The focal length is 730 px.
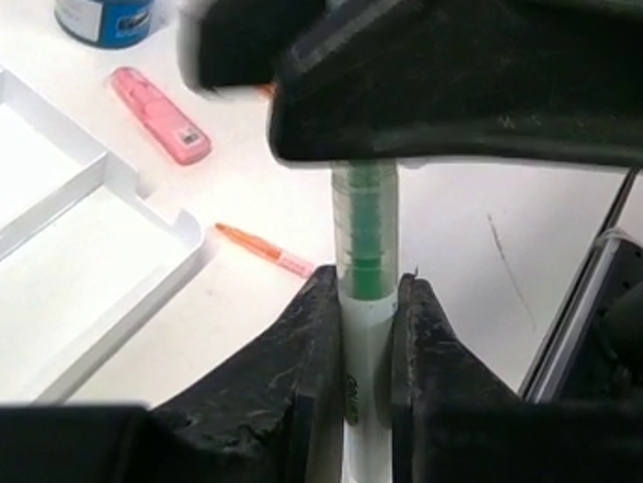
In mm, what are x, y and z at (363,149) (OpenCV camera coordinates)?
(5, -12, 92)

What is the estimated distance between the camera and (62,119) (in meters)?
0.446

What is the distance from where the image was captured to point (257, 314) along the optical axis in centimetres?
45.5

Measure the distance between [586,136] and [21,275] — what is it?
374mm

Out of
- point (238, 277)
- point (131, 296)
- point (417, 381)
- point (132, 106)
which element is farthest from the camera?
point (132, 106)

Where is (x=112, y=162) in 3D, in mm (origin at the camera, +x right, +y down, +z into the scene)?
(-123, -47, 446)

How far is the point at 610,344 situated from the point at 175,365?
30.2cm

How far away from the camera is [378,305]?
0.116 meters

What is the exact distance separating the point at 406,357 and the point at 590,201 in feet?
1.868

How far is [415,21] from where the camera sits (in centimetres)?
8.5

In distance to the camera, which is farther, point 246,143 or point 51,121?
point 246,143

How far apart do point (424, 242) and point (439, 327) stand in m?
0.424

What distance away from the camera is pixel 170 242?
45.9 cm

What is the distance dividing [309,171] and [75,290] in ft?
0.600

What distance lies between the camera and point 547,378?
0.498 meters

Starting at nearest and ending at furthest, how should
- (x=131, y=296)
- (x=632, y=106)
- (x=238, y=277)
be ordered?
(x=632, y=106), (x=131, y=296), (x=238, y=277)

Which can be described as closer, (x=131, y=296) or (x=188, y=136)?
(x=131, y=296)

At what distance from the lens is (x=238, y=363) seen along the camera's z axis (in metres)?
0.098

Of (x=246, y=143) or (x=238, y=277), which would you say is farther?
(x=246, y=143)

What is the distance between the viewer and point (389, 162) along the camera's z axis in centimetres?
9.6

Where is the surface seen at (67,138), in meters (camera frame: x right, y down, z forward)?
(-0.152, -0.063, 0.455)

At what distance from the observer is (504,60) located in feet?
0.310

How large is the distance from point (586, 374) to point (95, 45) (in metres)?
0.414
